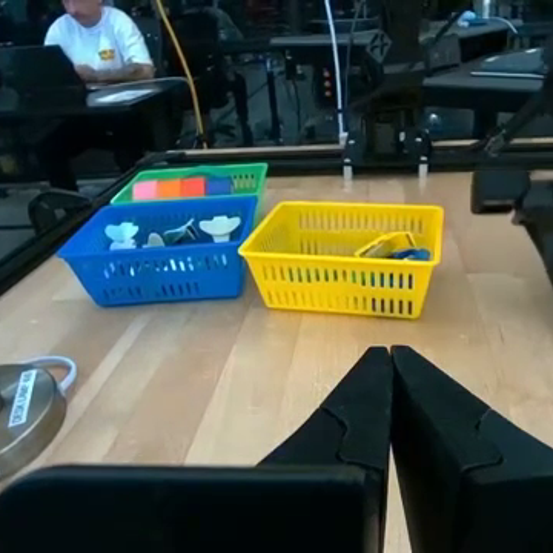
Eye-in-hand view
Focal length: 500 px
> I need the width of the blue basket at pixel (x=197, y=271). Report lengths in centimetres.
13.9 centimetres.
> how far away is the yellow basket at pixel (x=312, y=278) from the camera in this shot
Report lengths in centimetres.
37.6 centimetres.
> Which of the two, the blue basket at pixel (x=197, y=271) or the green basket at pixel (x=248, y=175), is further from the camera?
The green basket.
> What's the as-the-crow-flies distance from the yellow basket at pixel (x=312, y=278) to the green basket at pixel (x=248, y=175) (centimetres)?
25.8 centimetres.
